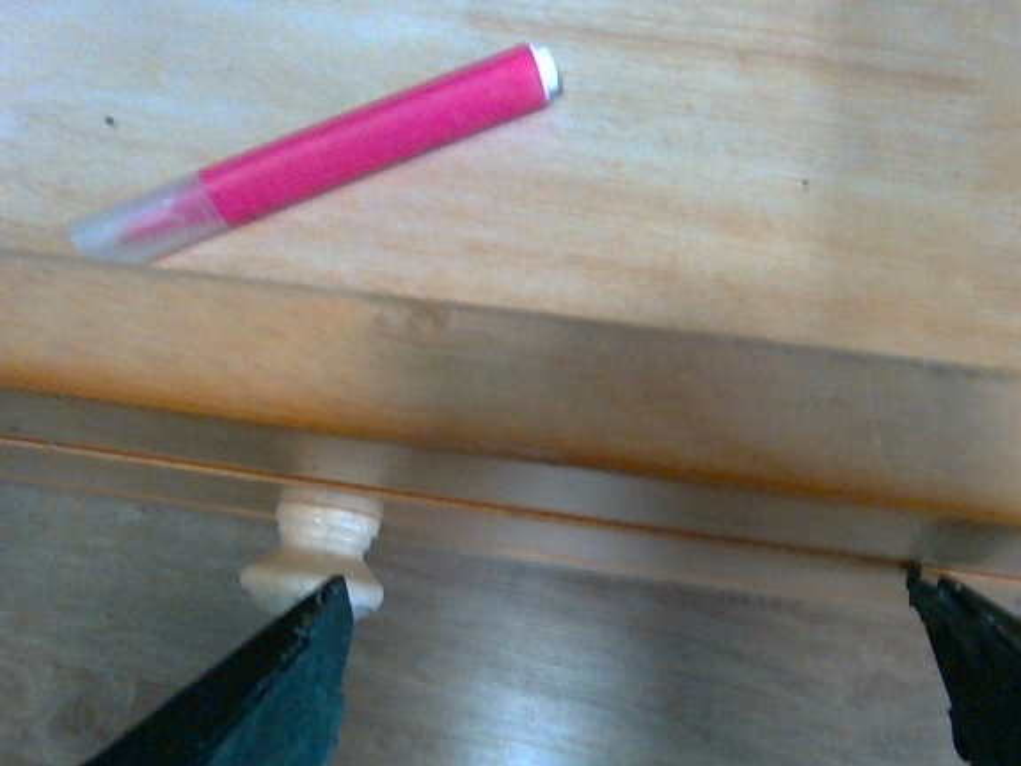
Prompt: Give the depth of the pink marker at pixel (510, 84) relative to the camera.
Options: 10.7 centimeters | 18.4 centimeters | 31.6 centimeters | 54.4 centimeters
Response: 18.4 centimeters

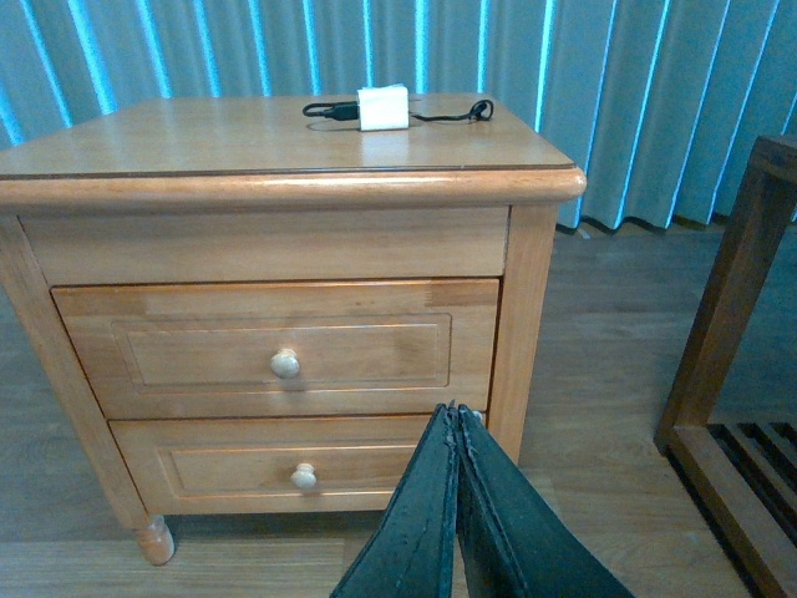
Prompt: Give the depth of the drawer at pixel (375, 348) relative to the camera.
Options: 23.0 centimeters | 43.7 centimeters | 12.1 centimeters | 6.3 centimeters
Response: 43.7 centimeters

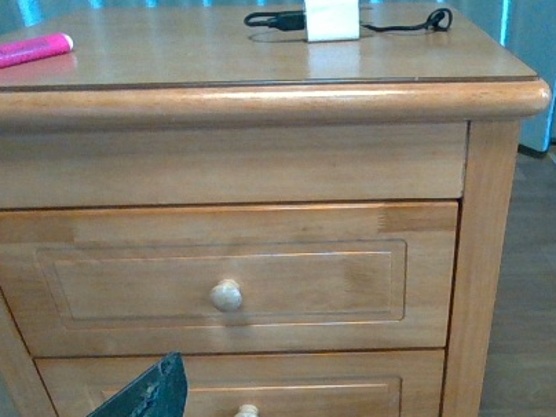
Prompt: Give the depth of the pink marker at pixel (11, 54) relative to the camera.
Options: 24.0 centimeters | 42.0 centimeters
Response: 42.0 centimeters

